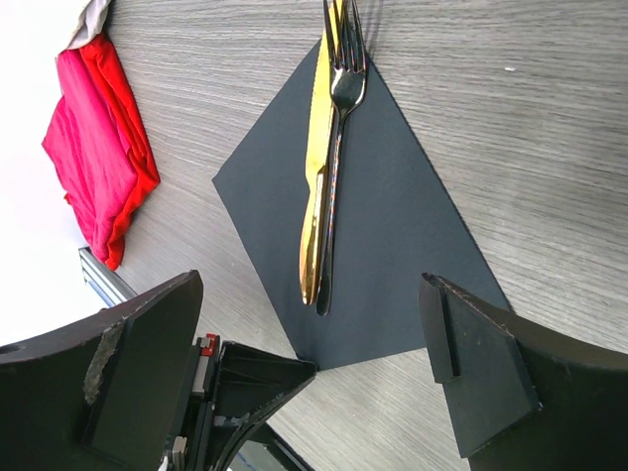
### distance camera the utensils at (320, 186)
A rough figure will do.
The camera is 26 cm from the utensils at (320, 186).

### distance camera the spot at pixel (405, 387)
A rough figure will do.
The camera is 26 cm from the spot at pixel (405, 387).

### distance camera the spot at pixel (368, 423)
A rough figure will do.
The camera is 30 cm from the spot at pixel (368, 423).

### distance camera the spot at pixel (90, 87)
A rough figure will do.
The camera is 46 cm from the spot at pixel (90, 87).

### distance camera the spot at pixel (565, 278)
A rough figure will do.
The camera is 18 cm from the spot at pixel (565, 278).

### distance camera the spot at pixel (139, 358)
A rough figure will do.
The camera is 10 cm from the spot at pixel (139, 358).

